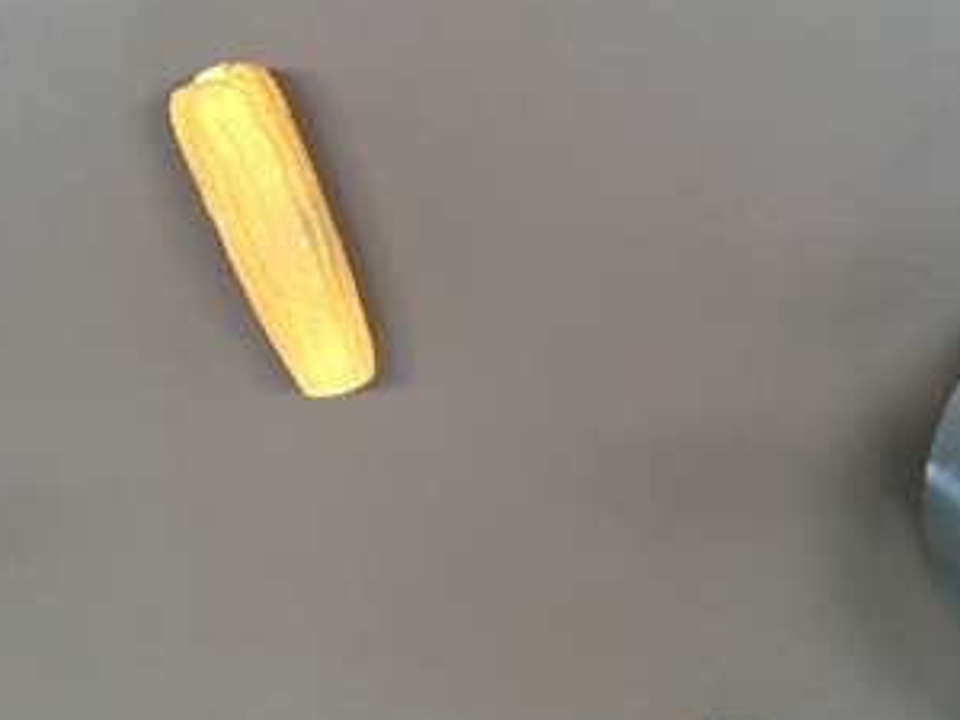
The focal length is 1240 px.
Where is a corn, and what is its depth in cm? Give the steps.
Location: (232, 120)
Endpoints: (210, 68), (341, 391)
Apparent size = sqrt((341 - 210)**2 + (391 - 68)**2) = 349 px
Real size ~ 15.3 cm
Depth = focal length * real size / apparent size = 1240 * 15.3 / 349 = 54.4 cm
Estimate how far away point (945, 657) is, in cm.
62.7
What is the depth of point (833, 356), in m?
0.591
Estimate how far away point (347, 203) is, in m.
0.576
